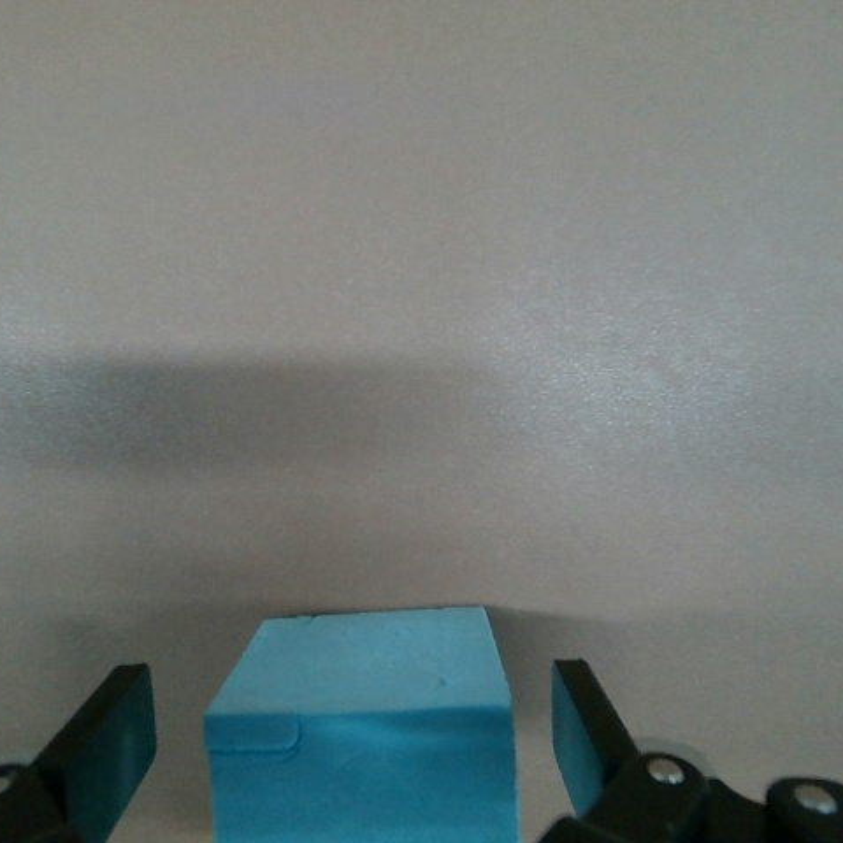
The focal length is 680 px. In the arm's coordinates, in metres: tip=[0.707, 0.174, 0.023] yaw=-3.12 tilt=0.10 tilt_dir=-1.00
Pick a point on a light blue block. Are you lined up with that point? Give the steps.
Light blue block: pixel (357, 727)
Going straight down, the gripper lands at: (354, 671)
Gap right in the picture ≈ 0.004 m
Gap up in the picture ≈ 0.003 m
Picture right, in the arm's axes = (cos(yaw), sin(yaw)) = (cos(-3.12), sin(-3.12)) = (-1.000, -0.022)
Picture up, in the arm's axes = (-sin(yaw), cos(yaw)) = (0.022, -1.000)
Move = gap right · picture right + gap up · picture up = 0.004 · (-1.000, -0.022) + 0.003 · (0.022, -1.000) = (-0.004, -0.003) m
Target = tip + move = (0.707, 0.174) + (-0.004, -0.003) = (0.703, 0.171) m
Length of the move = √((-0.004)² + (-0.003)²) = 0.005 m
Lined up (within 0.02 m)? 0.005 < 0.02, so yes
